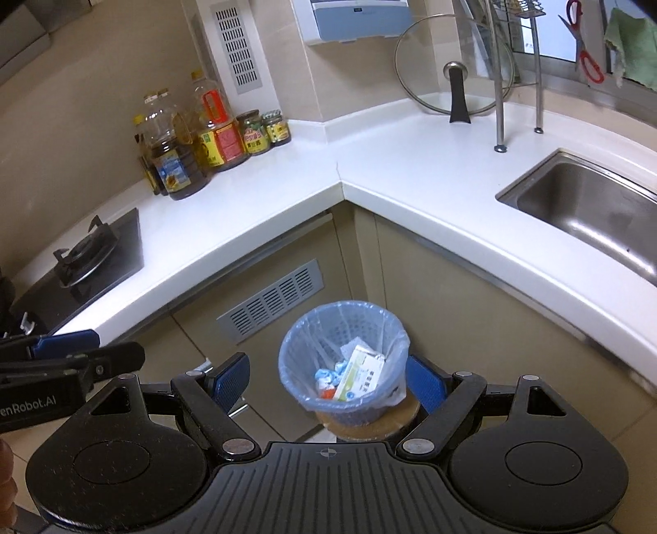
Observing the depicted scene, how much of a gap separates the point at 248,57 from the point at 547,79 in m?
0.836

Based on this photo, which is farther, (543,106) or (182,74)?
(182,74)

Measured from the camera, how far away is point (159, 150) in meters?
0.606

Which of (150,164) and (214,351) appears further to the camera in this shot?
(150,164)

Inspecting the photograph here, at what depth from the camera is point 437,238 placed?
400 mm

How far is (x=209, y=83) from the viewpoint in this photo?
0.627 m

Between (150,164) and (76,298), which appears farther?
(150,164)

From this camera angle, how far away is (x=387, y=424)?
0.630 metres

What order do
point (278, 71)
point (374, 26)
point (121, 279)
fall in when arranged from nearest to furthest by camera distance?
point (121, 279)
point (374, 26)
point (278, 71)

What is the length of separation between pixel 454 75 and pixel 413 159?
1.092ft

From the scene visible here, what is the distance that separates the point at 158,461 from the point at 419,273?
51.5cm

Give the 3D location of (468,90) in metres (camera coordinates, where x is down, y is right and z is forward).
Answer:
(-0.601, 0.443, 0.734)

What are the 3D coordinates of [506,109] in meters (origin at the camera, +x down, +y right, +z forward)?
(-0.500, 0.520, 0.661)

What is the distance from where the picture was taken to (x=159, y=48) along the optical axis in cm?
62.0

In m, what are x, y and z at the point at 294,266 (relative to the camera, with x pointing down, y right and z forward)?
(-0.034, -0.060, 0.593)

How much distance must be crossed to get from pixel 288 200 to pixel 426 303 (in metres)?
0.312

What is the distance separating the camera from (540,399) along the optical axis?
0.228ft

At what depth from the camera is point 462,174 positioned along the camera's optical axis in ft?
1.551

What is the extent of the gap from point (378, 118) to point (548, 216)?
506mm

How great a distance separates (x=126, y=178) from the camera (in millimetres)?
776

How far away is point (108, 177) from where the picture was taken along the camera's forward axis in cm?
74.0

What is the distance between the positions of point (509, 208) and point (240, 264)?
44.0cm

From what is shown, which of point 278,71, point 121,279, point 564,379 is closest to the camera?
point 564,379
